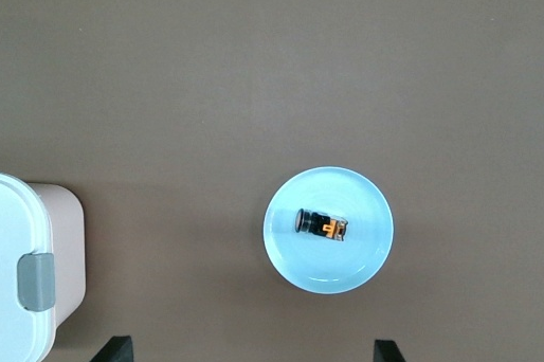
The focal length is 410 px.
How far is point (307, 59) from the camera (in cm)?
57.0
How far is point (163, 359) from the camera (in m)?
0.634
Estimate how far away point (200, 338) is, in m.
0.629
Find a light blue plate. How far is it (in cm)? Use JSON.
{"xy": [320, 265], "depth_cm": 61.1}
